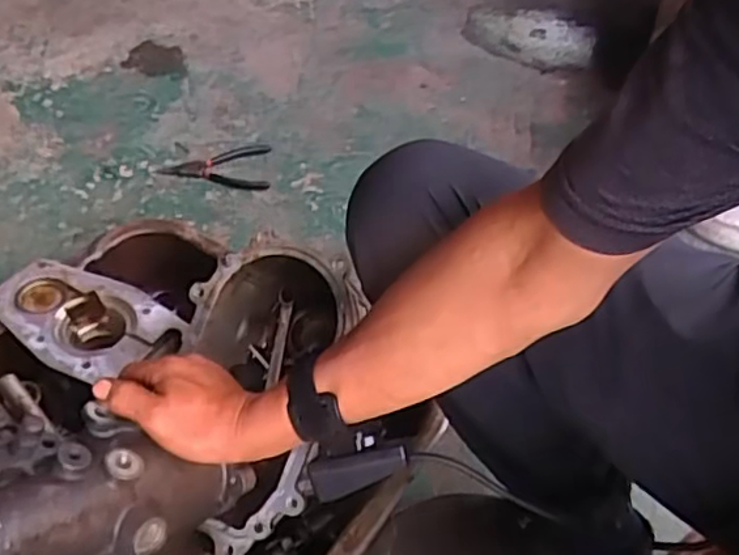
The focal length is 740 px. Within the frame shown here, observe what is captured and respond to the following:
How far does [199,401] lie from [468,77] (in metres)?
0.953

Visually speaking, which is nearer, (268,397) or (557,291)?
(557,291)

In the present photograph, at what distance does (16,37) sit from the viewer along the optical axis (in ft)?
4.198

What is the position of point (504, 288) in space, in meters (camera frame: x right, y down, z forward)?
(0.075, 0.006, 0.412)

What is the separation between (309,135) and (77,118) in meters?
0.347

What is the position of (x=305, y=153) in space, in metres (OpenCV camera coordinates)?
(-0.097, -0.187, 1.124)

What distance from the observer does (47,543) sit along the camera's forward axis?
0.423 m

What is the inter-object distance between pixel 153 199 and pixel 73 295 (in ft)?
0.990

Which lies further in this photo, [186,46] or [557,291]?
[186,46]

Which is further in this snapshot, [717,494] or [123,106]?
[123,106]

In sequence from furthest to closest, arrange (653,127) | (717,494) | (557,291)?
(717,494) → (557,291) → (653,127)

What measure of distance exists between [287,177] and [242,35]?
0.407 m

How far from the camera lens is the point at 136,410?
1.649 ft

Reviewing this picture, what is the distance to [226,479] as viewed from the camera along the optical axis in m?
0.534

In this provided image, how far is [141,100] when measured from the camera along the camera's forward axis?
118.6 centimetres

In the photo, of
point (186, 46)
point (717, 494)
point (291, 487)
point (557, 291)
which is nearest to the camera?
point (557, 291)

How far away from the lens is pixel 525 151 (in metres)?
1.188

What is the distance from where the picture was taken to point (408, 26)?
4.611ft

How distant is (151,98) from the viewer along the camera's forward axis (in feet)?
3.891

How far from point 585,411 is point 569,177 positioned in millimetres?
176

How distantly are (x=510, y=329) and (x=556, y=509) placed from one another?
0.916 ft

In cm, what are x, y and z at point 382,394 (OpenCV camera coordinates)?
(0.8, 7.3, 45.9)

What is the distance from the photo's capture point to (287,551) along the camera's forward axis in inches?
26.43
